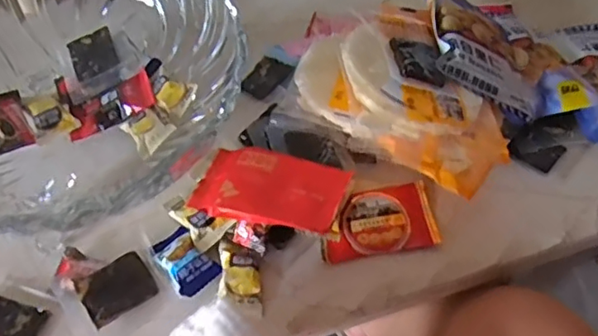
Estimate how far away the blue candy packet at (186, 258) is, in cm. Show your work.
Edge pixels: (165, 239), (205, 287)
Actual span ≈ 4.1 cm
Span in pixels = sqrt((205 - 165)^2 + (287 - 239)^2) = 62 px
Focal length ≈ 590 px
Distance from the camera = focal length * actual span / span in pixels = 590 * 4.1 / 62 = 39.0 cm
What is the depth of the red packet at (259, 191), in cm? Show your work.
Edge pixels: (203, 177), (343, 201)
Actual span ≈ 9.6 cm
Span in pixels = sqrt((343 - 203)^2 + (201 - 177)^2) = 142 px
Distance from the camera = focal length * actual span / span in pixels = 590 * 9.6 / 142 = 39.9 cm
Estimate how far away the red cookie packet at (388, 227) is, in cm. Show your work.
Edge pixels: (321, 243), (437, 223)
Actual span ≈ 8.2 cm
Span in pixels = sqrt((437 - 321)^2 + (243 - 223)^2) = 118 px
Distance from the camera = focal length * actual span / span in pixels = 590 * 8.2 / 118 = 41.0 cm
